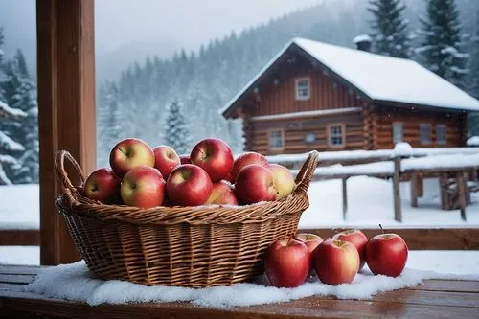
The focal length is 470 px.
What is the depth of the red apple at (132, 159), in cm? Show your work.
Endpoints: (109, 157), (154, 157)
True size: about 11.3 cm
Apparent size = 154 - 109 = 45 px
Distance = focal length * true size / apparent size = 470 * 11.3 / 45 = 118.0 cm
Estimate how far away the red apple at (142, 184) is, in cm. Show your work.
Endpoints: (120, 187), (164, 187)
True size: about 10.0 cm
Apparent size = 164 - 120 = 44 px
Distance = focal length * true size / apparent size = 470 * 10.0 / 44 = 106.8 cm
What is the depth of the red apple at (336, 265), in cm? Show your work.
Endpoints: (312, 261), (360, 261)
True size: about 10.6 cm
Apparent size = 360 - 312 = 48 px
Distance = focal length * true size / apparent size = 470 * 10.6 / 48 = 103.8 cm
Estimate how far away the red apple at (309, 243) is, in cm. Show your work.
Endpoints: (296, 234), (312, 251)
True size: about 5.8 cm
Apparent size = sqrt((312 - 296)^2 + (251 - 234)^2) = 23 px
Distance = focal length * true size / apparent size = 470 * 5.8 / 23 = 118.5 cm
